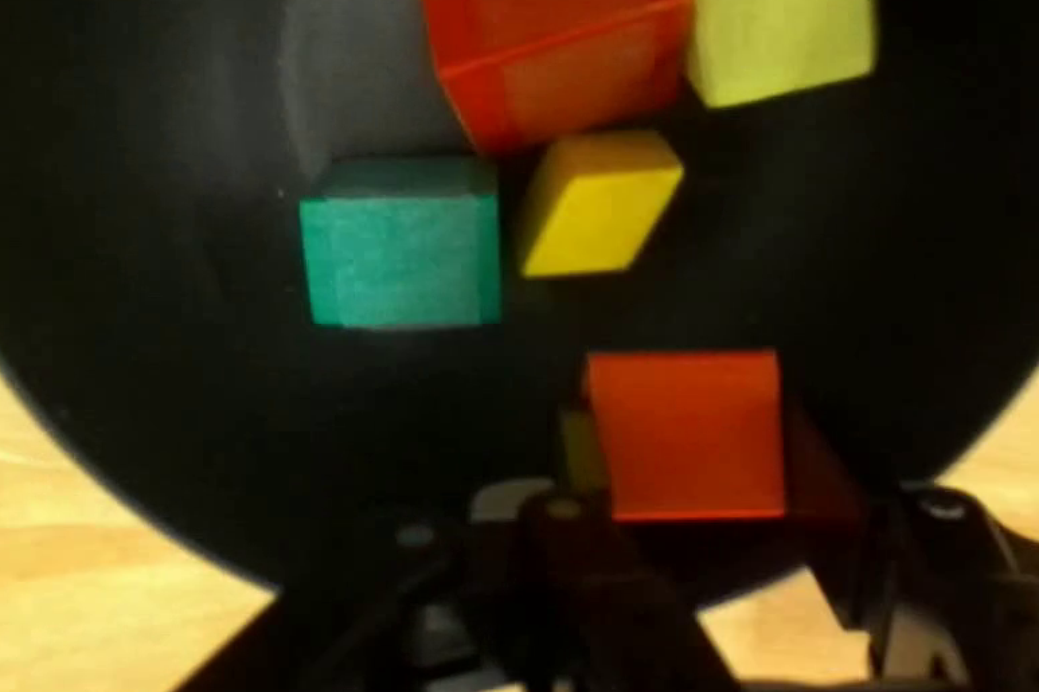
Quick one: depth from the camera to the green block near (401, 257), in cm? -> 16.7cm
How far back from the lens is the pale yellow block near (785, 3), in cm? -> 14.6cm
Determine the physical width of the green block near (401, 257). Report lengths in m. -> 0.033m
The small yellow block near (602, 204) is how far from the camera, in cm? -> 17.2cm
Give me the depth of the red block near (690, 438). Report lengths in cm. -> 16.1cm
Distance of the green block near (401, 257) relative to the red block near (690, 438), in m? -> 0.057m
